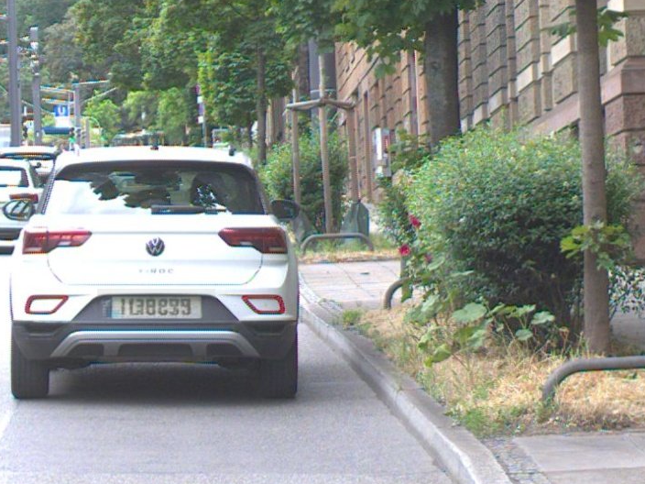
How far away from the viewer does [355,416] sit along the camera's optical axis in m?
18.6

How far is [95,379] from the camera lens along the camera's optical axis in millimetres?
18826

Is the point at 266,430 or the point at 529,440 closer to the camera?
the point at 529,440

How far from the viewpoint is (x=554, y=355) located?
60.8 ft

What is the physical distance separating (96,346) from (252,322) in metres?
0.91

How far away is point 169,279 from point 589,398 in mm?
3501

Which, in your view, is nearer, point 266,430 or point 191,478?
point 191,478

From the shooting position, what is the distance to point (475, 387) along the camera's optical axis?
702 inches

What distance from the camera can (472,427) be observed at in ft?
51.8

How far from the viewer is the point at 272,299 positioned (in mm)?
18161

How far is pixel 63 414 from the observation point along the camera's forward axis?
18.7m

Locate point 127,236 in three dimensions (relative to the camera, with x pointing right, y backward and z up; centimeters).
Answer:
(-113, -1817, 3)

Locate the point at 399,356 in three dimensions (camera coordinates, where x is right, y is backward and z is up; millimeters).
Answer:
(527, -21354, -767)

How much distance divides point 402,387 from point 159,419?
215 centimetres

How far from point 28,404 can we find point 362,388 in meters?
2.35

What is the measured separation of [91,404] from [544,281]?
3.49 metres

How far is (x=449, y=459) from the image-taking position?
15811 millimetres

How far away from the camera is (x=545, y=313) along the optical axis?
1754 centimetres

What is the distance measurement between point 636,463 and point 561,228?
303cm

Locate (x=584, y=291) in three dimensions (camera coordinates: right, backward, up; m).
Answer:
(1.43, -17.27, -0.27)
